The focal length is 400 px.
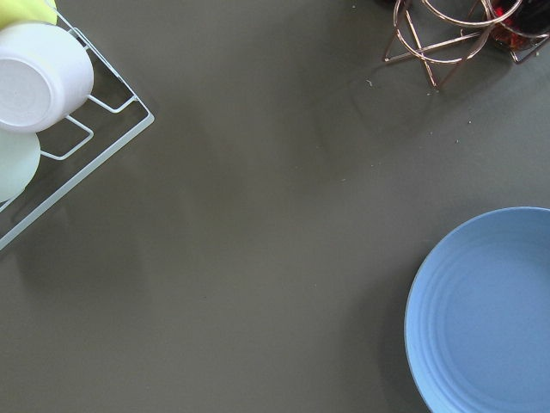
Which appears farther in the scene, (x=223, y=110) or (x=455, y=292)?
(x=223, y=110)

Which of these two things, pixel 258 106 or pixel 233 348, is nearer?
pixel 233 348

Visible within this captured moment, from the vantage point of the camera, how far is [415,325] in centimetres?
36.5

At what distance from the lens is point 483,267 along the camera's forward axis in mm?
383

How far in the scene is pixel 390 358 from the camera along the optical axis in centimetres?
37.9

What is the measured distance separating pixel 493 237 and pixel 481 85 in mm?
156

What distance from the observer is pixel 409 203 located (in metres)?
0.396

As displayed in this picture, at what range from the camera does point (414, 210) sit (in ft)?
1.297

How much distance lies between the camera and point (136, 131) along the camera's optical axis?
0.409m

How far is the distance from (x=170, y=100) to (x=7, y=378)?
1.043 ft

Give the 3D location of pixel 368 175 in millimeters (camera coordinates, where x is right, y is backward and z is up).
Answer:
(93, -401, 34)

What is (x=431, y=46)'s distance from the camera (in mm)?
412

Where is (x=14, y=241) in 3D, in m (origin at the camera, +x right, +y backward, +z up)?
(-0.264, -0.403, -0.033)

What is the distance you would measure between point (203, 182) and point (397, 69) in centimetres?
23.2

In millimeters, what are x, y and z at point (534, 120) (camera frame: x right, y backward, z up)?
(261, -402, 90)

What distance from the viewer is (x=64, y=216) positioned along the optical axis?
0.405 meters

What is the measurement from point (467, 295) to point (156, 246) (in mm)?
305

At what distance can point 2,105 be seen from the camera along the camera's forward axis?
0.859ft

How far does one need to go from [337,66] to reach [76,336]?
1.235ft

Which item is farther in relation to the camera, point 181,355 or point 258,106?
point 258,106

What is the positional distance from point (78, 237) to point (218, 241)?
0.142 meters
